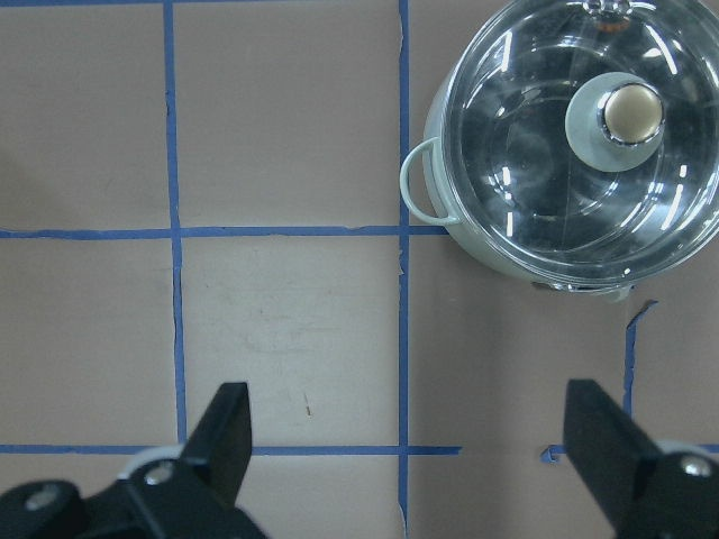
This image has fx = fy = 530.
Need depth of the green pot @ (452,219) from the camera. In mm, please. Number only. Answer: 423
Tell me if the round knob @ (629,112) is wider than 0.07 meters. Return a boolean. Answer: false
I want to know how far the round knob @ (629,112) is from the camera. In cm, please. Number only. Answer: 34.3
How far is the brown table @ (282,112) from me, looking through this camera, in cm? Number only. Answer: 54.0
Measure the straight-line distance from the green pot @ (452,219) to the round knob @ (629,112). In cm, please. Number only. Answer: 14.5
